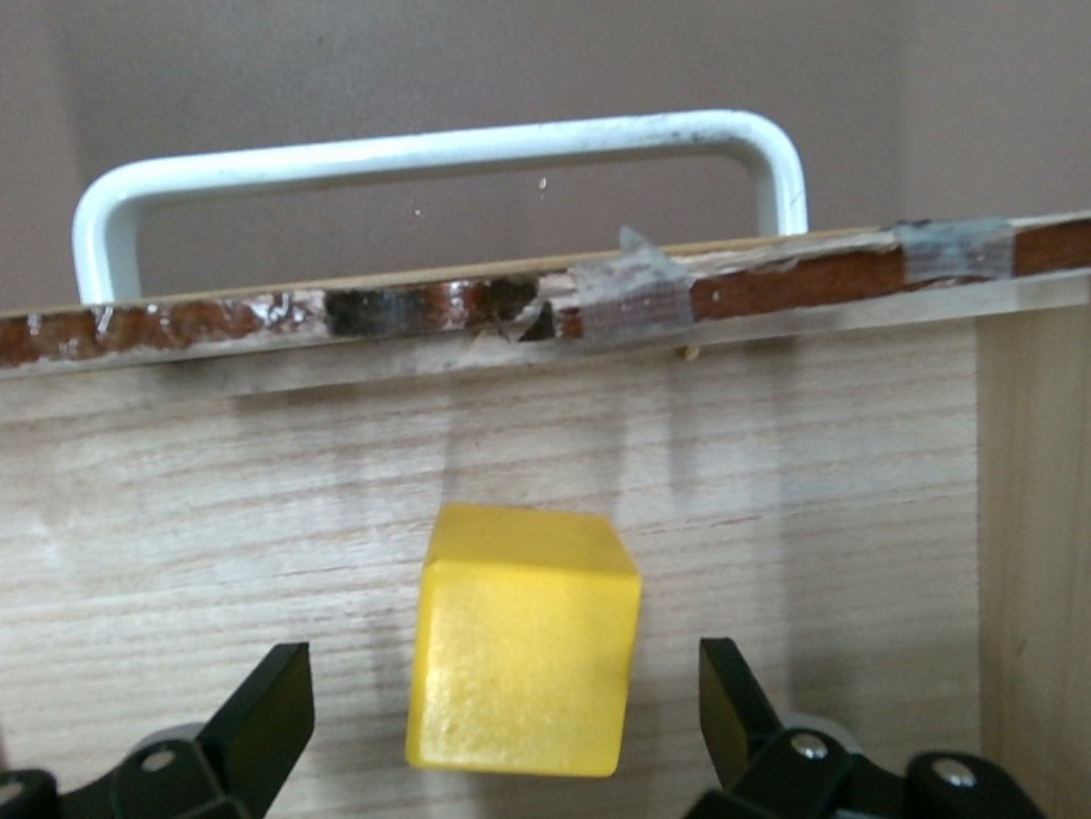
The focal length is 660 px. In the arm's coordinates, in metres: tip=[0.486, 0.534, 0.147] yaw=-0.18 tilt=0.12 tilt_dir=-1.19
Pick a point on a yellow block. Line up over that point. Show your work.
Yellow block: at (529, 592)
Spot straight below the gripper: (506, 652)
Offset right in the image ≈ 0.006 m
Offset up in the image ≈ 0.024 m
Image right, in the arm's axes = (cos(yaw), sin(yaw)) = (cos(-0.18), sin(-0.18)) = (0.984, -0.179)
Image up, in the arm's axes = (-sin(yaw), cos(yaw)) = (0.179, 0.984)
Move = offset right × image right + offset up × image up = 0.006 × (0.984, -0.179) + 0.024 × (0.179, 0.984) = (0.010, 0.023) m
Goal = tip + move = (0.486, 0.534) + (0.010, 0.023) = (0.496, 0.557) m
Distance to move = √(0.010² + 0.023²) = 0.025 m
Lined up already (within 0.02 m)? 0.025 ≥ 0.02, so no
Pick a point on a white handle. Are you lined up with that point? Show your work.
White handle: at (126, 191)
Spot straight below the gripper: (506, 652)
Offset right in the image ≈ -0.079 m
Offset up in the image ≈ 0.111 m
Image right, in the arm's axes = (cos(yaw), sin(yaw)) = (cos(-0.18), sin(-0.18)) = (0.984, -0.179)
Image up, in the arm's axes = (-sin(yaw), cos(yaw)) = (0.179, 0.984)
Move = offset right × image right + offset up × image up = -0.079 × (0.984, -0.179) + 0.111 × (0.179, 0.984) = (-0.058, 0.123) m
Goal = tip + move = (0.486, 0.534) + (-0.058, 0.123) = (0.428, 0.657) m
Distance to move = √((-0.058)² + 0.123²) = 0.136 m
Lined up (within 0.02 m)? 0.136 ≥ 0.02, so no
